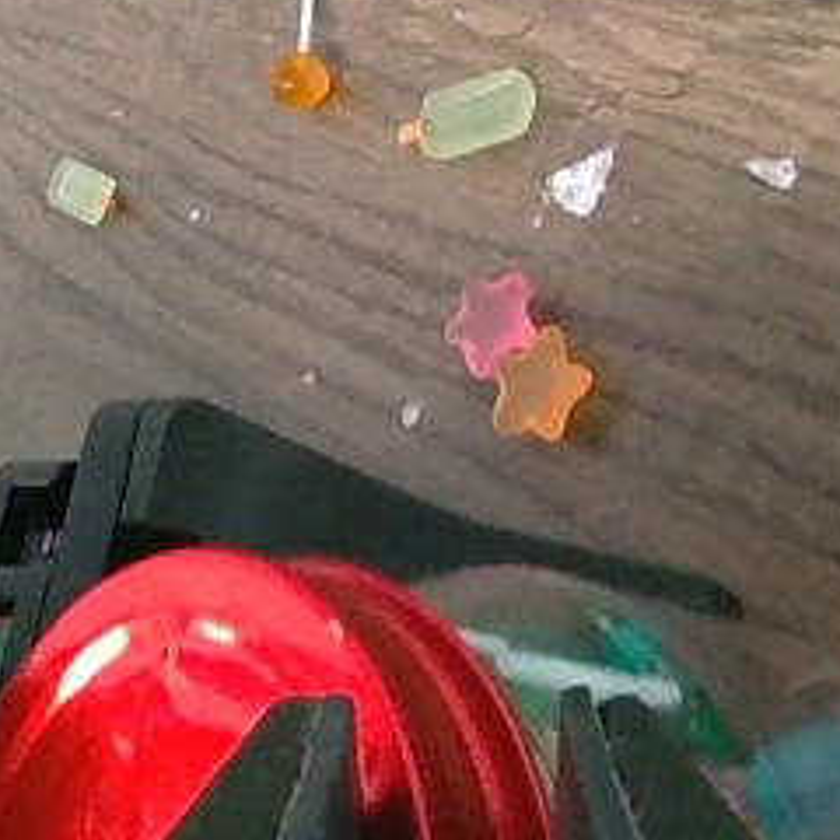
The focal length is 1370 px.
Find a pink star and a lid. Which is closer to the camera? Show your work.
Pink star: pixel (502, 309), depth ≈ 27.2 cm
Lid: pixel (96, 768), depth ≈ 11.8 cm
Comparison: 11.8 < 27.2
Closer to the camera: lid
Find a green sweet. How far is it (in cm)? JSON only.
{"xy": [477, 106], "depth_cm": 29.1}
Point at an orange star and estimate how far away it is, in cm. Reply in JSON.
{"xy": [544, 383], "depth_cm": 25.9}
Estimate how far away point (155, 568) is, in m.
0.116
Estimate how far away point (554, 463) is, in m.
0.258
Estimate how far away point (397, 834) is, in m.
0.090
